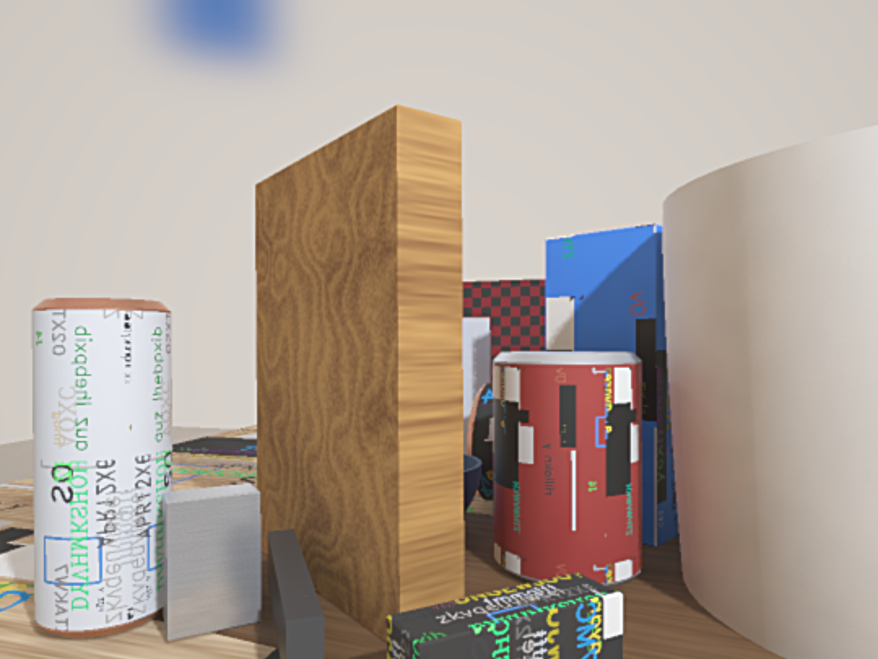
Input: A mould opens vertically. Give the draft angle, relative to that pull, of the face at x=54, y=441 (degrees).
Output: 0
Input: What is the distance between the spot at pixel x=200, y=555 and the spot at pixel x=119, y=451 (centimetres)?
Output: 5.2
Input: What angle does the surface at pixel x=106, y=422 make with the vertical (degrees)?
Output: 0
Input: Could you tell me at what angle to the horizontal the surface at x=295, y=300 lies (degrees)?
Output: 90
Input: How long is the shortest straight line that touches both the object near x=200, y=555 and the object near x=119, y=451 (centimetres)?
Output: 0.4
